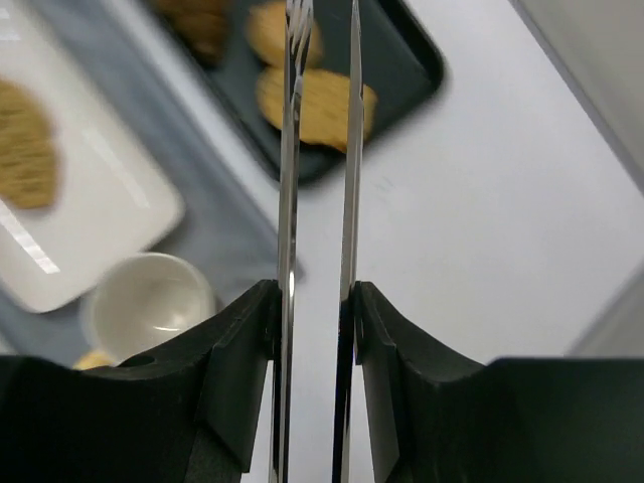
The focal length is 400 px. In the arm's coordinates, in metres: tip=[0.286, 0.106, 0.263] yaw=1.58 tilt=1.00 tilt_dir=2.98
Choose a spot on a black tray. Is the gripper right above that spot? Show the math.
Black tray: pixel (404, 69)
Going straight down, the gripper lands at: (262, 284)
Gap right in the picture ≈ 0.153 m
Gap up in the picture ≈ 0.246 m
Picture right, in the arm's axes = (cos(yaw), sin(yaw)) = (cos(1.58), sin(1.58)) = (-0.009, 1.000)
Picture up, in the arm's axes = (-sin(yaw), cos(yaw)) = (-1.000, -0.009)
Move = gap right × picture right + gap up × picture up = 0.153 × (-0.009, 1.000) + 0.246 × (-1.000, -0.009) = (-0.247, 0.151) m
Goal = tip + move = (0.286, 0.106) + (-0.247, 0.151) = (0.039, 0.257) m
Distance to move = √((-0.247)² + 0.151²) = 0.289 m
Lined up (within 0.02 m)? 0.289 ≥ 0.02, so no
